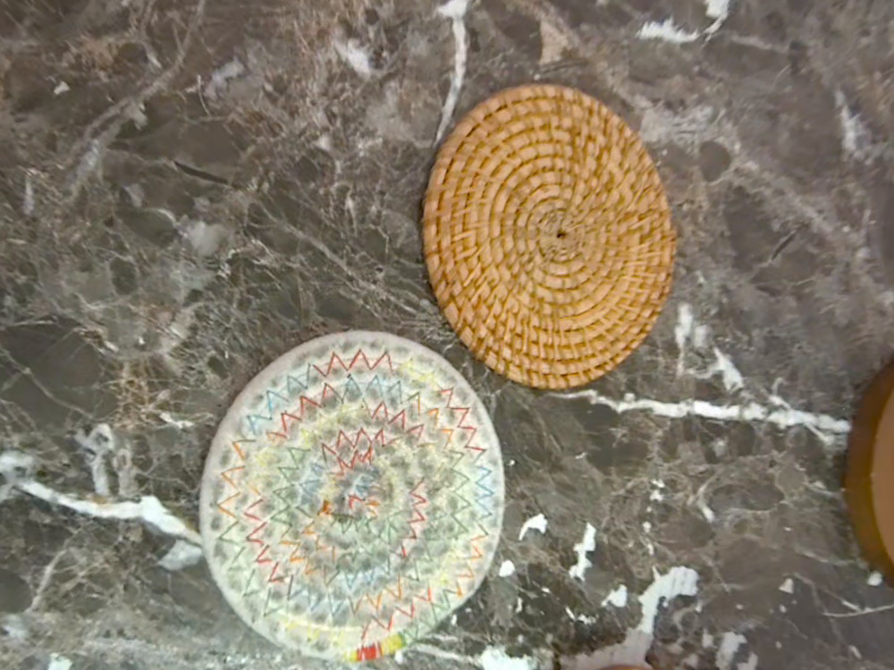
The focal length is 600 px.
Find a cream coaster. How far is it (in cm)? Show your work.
Pixel: (353, 492)
Edges: (216, 584), (484, 409)
Size in the image = √((484 − 216)² + (584 − 409)²) = 320 px
Actual size ≈ 10.6 cm
Depth = focal length × actual size / size in the image = 600 × 10.6 / 320 = 19.9 cm
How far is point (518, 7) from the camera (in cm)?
22.8
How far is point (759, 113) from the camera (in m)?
0.26
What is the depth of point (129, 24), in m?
0.19
